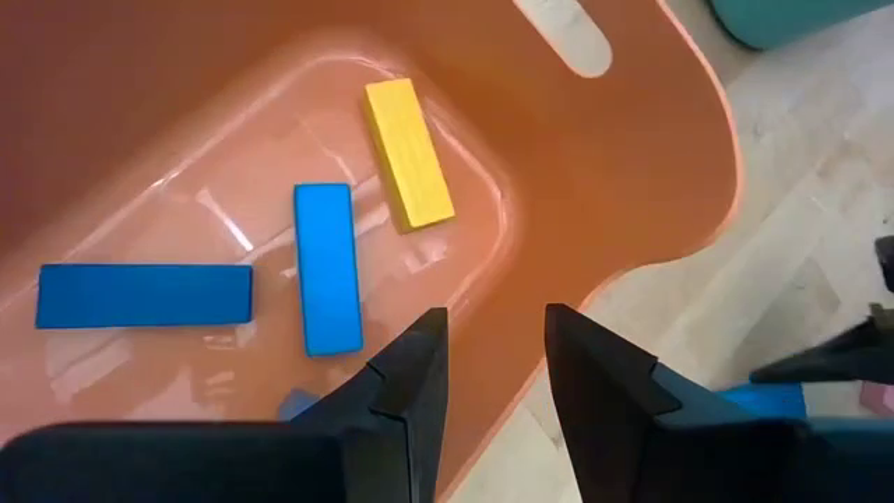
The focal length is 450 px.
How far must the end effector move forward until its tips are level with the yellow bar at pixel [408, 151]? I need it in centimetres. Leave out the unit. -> 12.6
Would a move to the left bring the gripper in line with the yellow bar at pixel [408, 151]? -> yes
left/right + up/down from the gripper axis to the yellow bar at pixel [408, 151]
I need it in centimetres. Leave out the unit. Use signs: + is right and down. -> (-3.1, -2.8)
